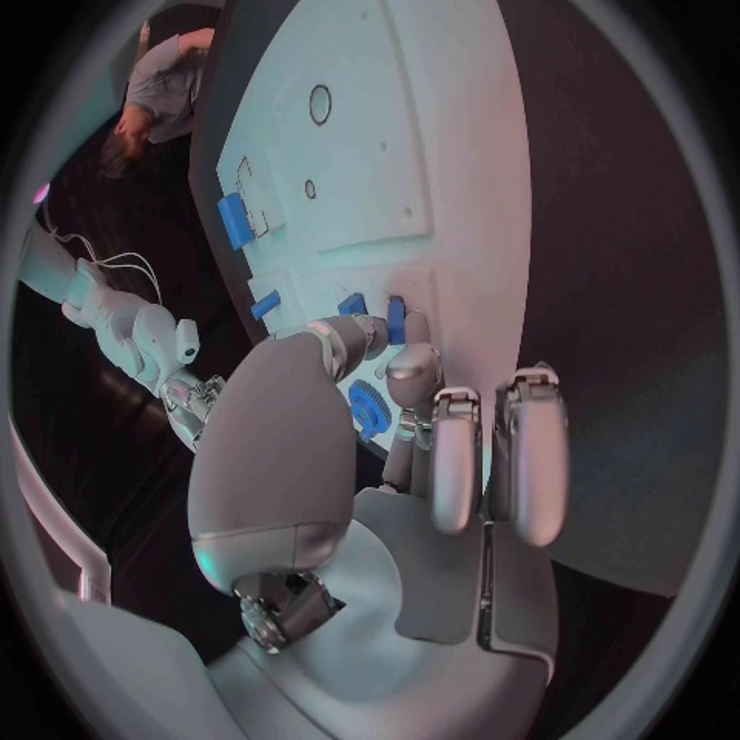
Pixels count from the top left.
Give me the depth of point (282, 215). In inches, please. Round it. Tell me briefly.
In camera coordinates, point (282, 215) has a depth of 7 inches.

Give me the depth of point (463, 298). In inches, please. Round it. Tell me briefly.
In camera coordinates, point (463, 298) has a depth of 5 inches.

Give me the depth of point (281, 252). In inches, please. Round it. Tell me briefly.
In camera coordinates, point (281, 252) has a depth of 8 inches.

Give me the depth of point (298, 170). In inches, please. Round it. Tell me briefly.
In camera coordinates, point (298, 170) has a depth of 5 inches.

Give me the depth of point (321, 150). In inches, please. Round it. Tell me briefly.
In camera coordinates, point (321, 150) has a depth of 4 inches.

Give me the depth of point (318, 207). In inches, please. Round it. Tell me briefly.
In camera coordinates, point (318, 207) has a depth of 5 inches.

